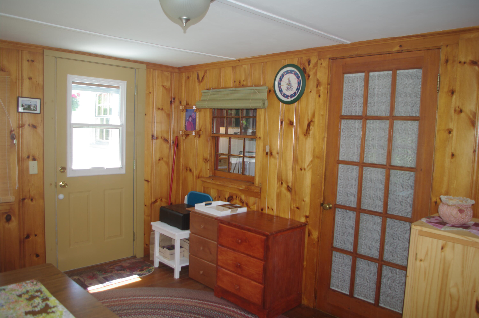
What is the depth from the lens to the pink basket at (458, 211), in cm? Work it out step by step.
Edges: (438, 210), (472, 210)
Real size across the view ≈ 19.8 cm
Apparent size = 472 − 438 = 34 px
Focal length ≈ 360 px
Depth = focal length × real size / apparent size = 360 × 19.8 / 34 = 209.6 cm
